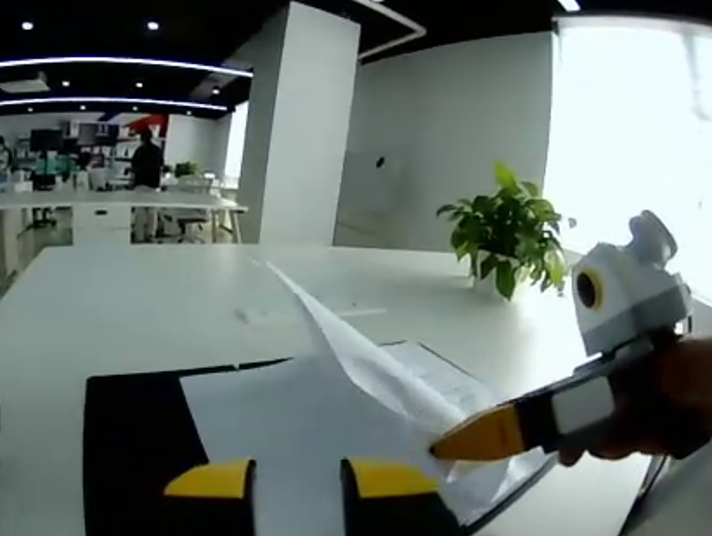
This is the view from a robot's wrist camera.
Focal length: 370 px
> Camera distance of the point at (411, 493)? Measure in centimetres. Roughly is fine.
The point at (411, 493) sits 8 cm from the camera.
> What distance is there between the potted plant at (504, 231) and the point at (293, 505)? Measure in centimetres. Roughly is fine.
Taking depth into account, the potted plant at (504, 231) and the point at (293, 505) are 87 cm apart.
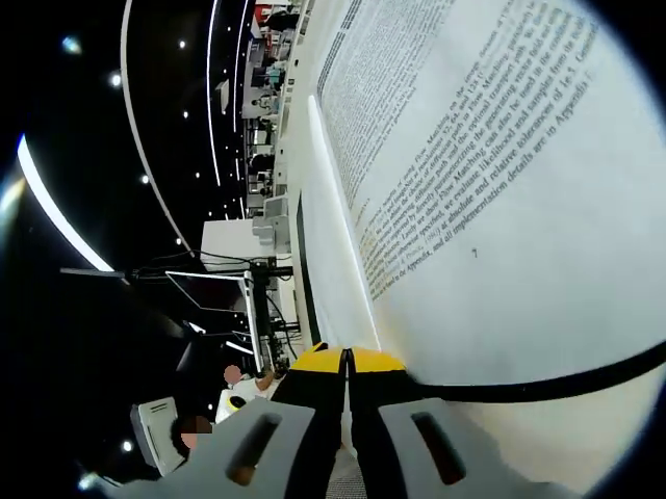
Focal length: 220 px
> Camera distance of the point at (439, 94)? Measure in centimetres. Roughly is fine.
The point at (439, 94) sits 5 cm from the camera.
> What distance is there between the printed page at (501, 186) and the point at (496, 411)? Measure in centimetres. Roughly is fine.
Taking depth into account, the printed page at (501, 186) and the point at (496, 411) are 6 cm apart.
